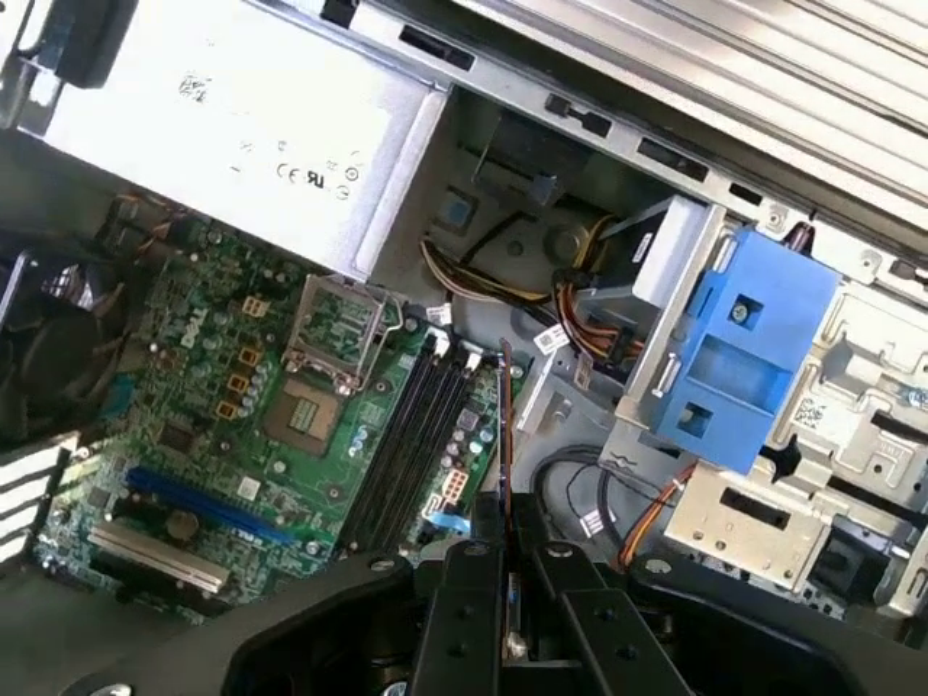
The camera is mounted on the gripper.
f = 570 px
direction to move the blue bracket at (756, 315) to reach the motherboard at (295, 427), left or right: left
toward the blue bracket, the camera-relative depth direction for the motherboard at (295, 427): closer
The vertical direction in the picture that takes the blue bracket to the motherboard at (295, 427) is down.
